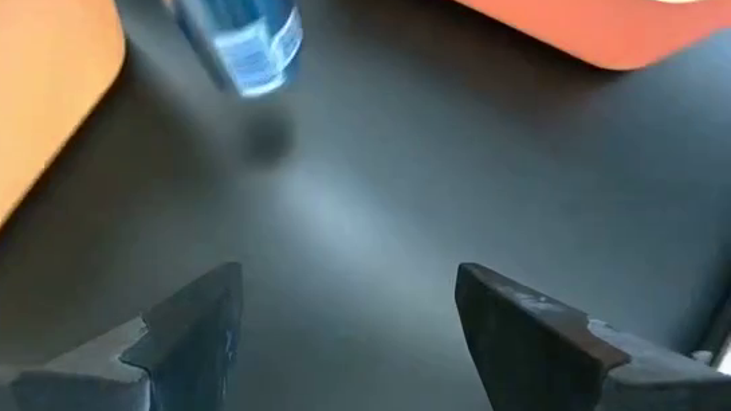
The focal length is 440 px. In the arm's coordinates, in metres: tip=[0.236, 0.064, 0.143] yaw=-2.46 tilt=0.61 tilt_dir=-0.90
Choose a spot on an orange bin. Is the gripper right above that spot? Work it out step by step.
Orange bin: pixel (619, 12)
Where the gripper would land: (324, 304)
Error right in the picture ≈ 0.166 m
Error up in the picture ≈ 0.162 m
Picture right, in the arm's axes = (cos(yaw), sin(yaw)) = (cos(-2.46), sin(-2.46)) = (-0.777, -0.630)
Picture up, in the arm's axes = (-sin(yaw), cos(yaw)) = (0.630, -0.777)
Move = error right × picture right + error up × picture up = 0.166 × (-0.777, -0.630) + 0.162 × (0.630, -0.777) = (-0.027, -0.230) m
New position = tip + move = (0.236, 0.064) + (-0.027, -0.230) = (0.209, -0.166) m
Distance to move = √((-0.027)² + (-0.230)²) = 0.232 m
Lined up (within 0.02 m)? 0.232 ≥ 0.02, so no
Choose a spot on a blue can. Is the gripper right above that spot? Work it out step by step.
Blue can: pixel (231, 3)
Where the gripper would land: (324, 304)
Error right in the picture ≈ -0.042 m
Error up in the picture ≈ 0.114 m
Picture right, in the arm's axes = (cos(yaw), sin(yaw)) = (cos(-2.46), sin(-2.46)) = (-0.777, -0.630)
Picture up, in the arm's axes = (-sin(yaw), cos(yaw)) = (0.630, -0.777)
Move = error right × picture right + error up × picture up = -0.042 × (-0.777, -0.630) + 0.114 × (0.630, -0.777) = (0.104, -0.062) m
New position = tip + move = (0.236, 0.064) + (0.104, -0.062) = (0.340, 0.002) m
Distance to move = √(0.104² + (-0.062)²) = 0.121 m
Lined up (within 0.02 m)? 0.121 ≥ 0.02, so no
